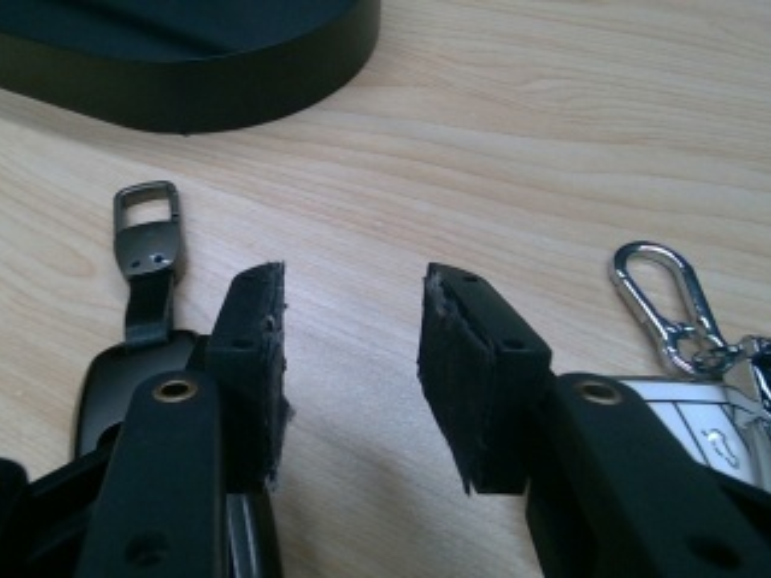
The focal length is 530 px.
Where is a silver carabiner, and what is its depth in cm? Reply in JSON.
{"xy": [707, 362], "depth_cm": 13.0}
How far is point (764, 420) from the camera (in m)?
0.111
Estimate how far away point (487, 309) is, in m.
0.081
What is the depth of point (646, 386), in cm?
11.9
